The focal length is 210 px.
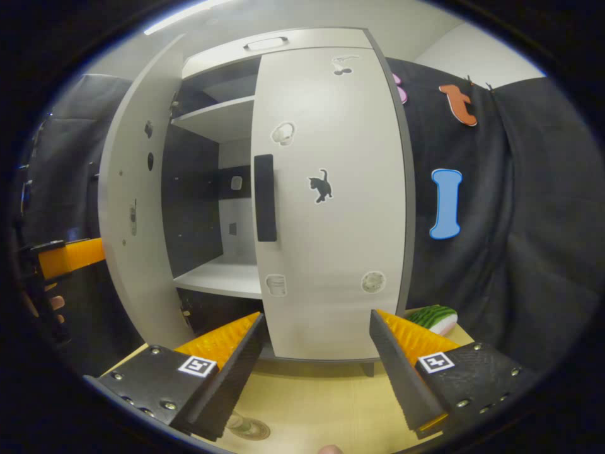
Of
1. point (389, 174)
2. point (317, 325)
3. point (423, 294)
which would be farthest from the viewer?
point (423, 294)

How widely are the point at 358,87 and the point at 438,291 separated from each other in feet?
2.83

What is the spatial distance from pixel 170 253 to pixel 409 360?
1.660 feet

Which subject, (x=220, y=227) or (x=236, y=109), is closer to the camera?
(x=236, y=109)

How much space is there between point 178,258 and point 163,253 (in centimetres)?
6.1

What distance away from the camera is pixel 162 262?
0.37 metres

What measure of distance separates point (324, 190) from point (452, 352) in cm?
28.4

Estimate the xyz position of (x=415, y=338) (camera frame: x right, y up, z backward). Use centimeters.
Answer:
(6.6, -7.4, -8.7)

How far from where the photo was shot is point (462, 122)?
52.0 centimetres

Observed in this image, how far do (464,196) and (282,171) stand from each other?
2.343ft

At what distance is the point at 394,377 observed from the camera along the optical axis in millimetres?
70

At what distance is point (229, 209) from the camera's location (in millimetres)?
660

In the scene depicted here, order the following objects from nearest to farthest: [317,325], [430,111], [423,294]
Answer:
[317,325] → [430,111] → [423,294]

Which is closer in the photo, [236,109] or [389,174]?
[389,174]

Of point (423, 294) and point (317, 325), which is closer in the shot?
point (317, 325)

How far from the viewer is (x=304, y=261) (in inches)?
12.89

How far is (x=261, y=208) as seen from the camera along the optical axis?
28.7 cm

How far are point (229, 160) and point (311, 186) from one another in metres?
0.47

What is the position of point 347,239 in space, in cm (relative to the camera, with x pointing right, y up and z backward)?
(7.1, -2.2, -31.0)

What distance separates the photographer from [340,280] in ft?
1.06

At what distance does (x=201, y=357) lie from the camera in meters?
0.07

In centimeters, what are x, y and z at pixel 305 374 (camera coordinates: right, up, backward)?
(0.2, -48.4, -43.4)

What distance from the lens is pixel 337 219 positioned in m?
0.31
